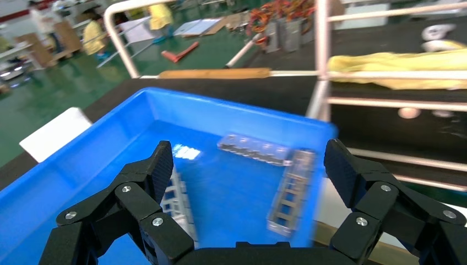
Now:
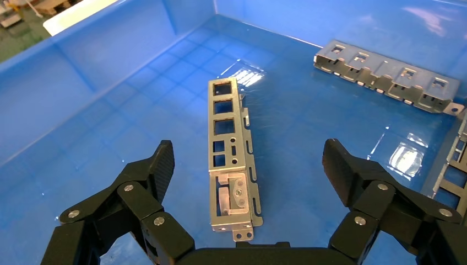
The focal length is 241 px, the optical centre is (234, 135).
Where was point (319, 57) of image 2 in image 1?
[221, 144]
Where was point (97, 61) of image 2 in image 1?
[78, 166]
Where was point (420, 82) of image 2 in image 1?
[271, 151]
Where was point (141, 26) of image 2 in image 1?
[107, 138]
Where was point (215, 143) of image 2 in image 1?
[165, 203]
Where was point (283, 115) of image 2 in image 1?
[204, 180]
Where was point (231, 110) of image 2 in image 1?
[172, 183]
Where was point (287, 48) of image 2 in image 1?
[203, 139]
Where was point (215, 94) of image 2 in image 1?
hidden
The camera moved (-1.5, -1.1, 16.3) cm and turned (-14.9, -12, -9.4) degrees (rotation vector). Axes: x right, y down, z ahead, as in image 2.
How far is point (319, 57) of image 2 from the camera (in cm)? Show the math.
Same point in image 1: (221, 144)
Lens distortion: small
With the camera's turn undone = (221, 144) rotated by (14.9, 12, 9.4) degrees = (276, 82)
Shift in x = 276 - 319 = -43 px
Pixels from centre = 276 - 234 = 42 px
Depth = (focal length · move right - pixels from centre · move ahead) / shift = (241 · (-1.5) - 42 · 16.3) / (-43) = (-361.5 - 684.6) / (-43) = -1046.1 / (-43) = 24.3 cm
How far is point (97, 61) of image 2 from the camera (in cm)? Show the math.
Same point in image 1: (78, 166)
Lens distortion: small
With the camera's turn undone = (78, 166) rotated by (14.9, 12, 9.4) degrees = (143, 83)
Shift in x = 143 - 97 = 46 px
Pixels from centre = 143 - 234 = -91 px
Depth = (focal length · move right - pixels from centre · move ahead) / shift = (241 · (-1.5) - (-91) · 16.3) / 46 = (-361.5 - (-1483.3)) / 46 = 1121.8 / 46 = 24.4 cm
